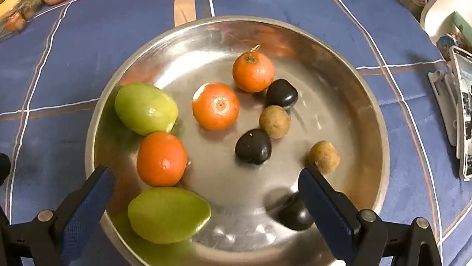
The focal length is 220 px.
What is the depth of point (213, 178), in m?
0.162
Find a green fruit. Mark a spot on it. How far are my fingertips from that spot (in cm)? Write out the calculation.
Where the fingertips would meet: pixel (206, 166), depth ≈ 12.9 cm
Green fruit: pixel (143, 108), depth ≈ 15.8 cm
Forward = object depth − fingertip depth = 15.8 − 12.9 = 2.9 cm
Right of the fingertips ≈ -4.5 cm
Down from the fingertips ≈ -3.4 cm
Total distance = √(forward² + right² + down²) = √(2.9² + (-4.5)² + (-3.4)²) = 6.3 cm
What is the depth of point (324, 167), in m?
0.141
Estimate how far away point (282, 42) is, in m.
0.200
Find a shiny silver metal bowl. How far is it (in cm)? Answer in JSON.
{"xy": [243, 258], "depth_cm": 12.6}
